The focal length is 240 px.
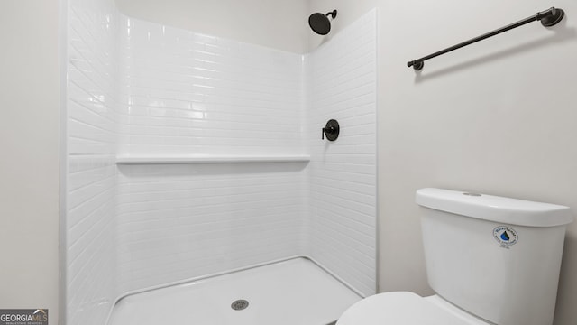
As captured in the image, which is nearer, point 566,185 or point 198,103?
point 566,185

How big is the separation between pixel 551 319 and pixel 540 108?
23.5 inches

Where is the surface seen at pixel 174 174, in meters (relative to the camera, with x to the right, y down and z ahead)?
(-0.72, 0.08, 1.50)

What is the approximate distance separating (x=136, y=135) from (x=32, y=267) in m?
0.90

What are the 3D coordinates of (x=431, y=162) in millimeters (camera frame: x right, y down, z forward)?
(615, 2, 1022)

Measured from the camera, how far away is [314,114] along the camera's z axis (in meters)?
1.81

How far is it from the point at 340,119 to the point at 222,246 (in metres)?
1.16

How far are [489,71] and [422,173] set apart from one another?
17.5 inches

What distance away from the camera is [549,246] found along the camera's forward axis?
635 mm

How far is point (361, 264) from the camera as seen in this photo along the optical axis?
4.56 feet

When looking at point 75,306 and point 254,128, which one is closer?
point 75,306

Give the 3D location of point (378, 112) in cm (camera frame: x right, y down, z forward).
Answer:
(48, -27, 128)

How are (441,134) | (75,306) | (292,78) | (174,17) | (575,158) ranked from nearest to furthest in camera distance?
(575,158), (75,306), (441,134), (174,17), (292,78)

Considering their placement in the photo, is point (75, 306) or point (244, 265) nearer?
point (75, 306)

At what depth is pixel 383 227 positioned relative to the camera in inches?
49.4

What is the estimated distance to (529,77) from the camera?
2.41ft

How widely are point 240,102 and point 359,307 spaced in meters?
1.39

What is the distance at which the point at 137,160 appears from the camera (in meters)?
1.36

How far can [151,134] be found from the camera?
1445mm

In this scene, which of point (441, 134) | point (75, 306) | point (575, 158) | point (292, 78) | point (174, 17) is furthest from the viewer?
point (292, 78)

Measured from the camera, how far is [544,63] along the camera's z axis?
0.71 metres

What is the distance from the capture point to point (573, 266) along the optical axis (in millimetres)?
672

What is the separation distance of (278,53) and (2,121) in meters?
1.53
